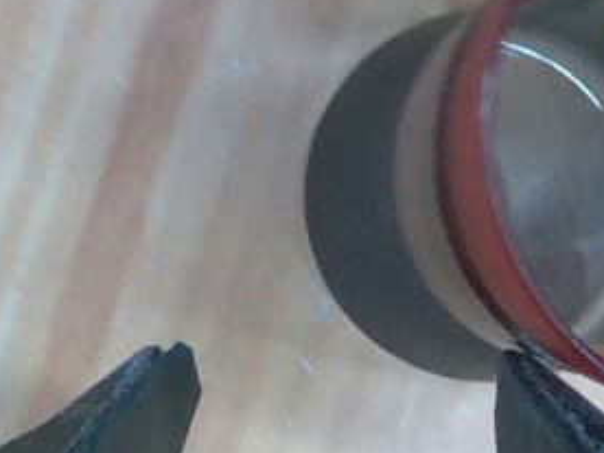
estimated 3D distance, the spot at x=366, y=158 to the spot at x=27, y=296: 9 cm
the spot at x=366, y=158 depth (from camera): 23 cm
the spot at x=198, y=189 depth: 24 cm
